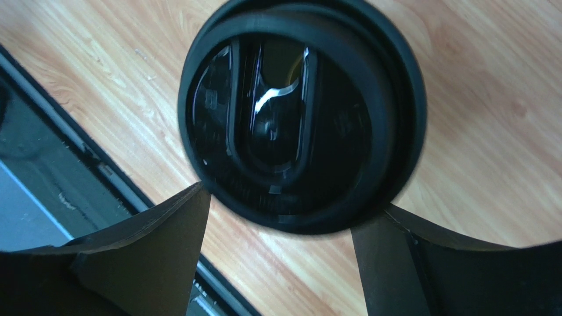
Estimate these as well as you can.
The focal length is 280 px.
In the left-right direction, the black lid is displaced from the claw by 0.006 m right.
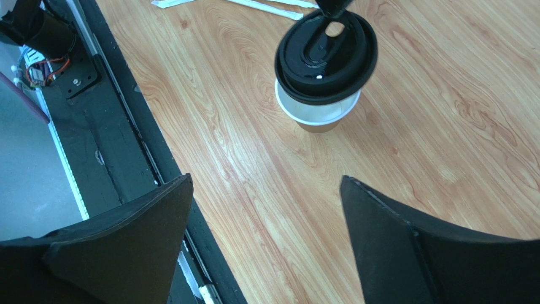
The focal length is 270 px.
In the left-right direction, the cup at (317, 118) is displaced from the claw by 0.052 m right.
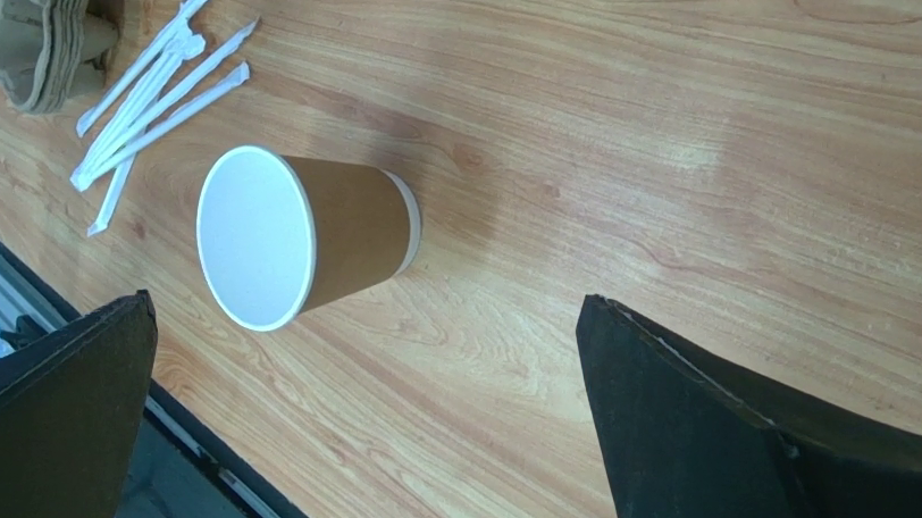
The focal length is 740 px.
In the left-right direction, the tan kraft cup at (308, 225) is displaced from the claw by 0.025 m left.
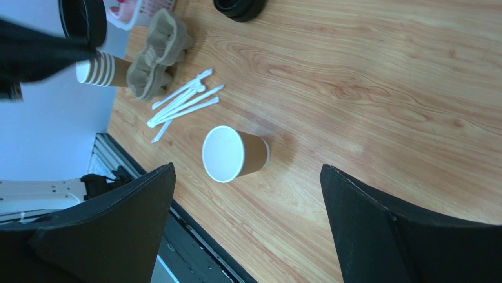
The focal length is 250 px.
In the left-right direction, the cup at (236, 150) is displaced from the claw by 0.017 m left.
